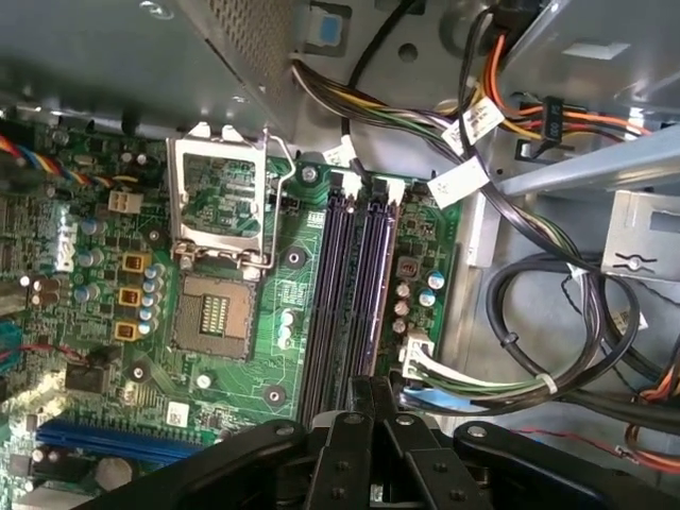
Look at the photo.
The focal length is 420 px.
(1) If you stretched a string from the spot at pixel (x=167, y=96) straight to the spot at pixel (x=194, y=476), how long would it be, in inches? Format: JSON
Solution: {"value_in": 5.2}
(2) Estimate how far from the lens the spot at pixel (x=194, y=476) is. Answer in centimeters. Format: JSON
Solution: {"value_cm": 8.6}
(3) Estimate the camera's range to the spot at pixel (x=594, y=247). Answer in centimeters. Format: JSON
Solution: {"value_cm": 21.6}
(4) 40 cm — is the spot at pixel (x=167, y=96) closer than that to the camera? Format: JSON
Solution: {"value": true}
